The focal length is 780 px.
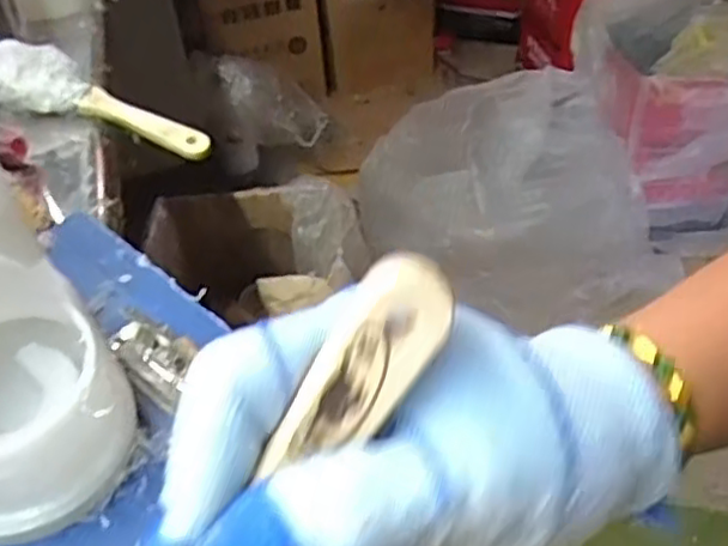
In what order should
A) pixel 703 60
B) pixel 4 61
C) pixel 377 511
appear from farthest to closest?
pixel 703 60
pixel 4 61
pixel 377 511

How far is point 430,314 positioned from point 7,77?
20.78 inches

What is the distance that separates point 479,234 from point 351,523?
1.019 metres

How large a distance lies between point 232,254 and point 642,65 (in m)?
0.839

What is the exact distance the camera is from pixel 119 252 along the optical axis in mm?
478

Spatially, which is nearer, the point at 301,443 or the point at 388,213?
the point at 301,443

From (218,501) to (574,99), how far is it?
4.281ft

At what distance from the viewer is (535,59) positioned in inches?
72.34

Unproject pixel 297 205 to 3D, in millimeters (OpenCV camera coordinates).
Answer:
(-89, -91, 1050)

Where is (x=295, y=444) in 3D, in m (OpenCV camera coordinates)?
(-0.015, 0.037, 0.170)

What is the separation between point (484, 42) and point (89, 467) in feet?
6.543

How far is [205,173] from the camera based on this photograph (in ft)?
5.267

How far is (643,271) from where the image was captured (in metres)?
1.246

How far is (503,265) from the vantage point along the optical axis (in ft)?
3.878

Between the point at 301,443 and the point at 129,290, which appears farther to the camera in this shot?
the point at 129,290

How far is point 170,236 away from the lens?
3.505 ft

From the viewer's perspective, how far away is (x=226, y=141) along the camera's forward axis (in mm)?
1561

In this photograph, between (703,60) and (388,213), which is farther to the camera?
(703,60)

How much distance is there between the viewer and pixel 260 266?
1.102 meters

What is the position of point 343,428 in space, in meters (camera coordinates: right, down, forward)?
(-0.004, 0.034, 0.170)

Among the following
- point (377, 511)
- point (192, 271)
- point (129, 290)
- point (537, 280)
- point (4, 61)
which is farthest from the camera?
point (537, 280)

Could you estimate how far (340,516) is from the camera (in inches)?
6.34

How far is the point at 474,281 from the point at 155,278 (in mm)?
795
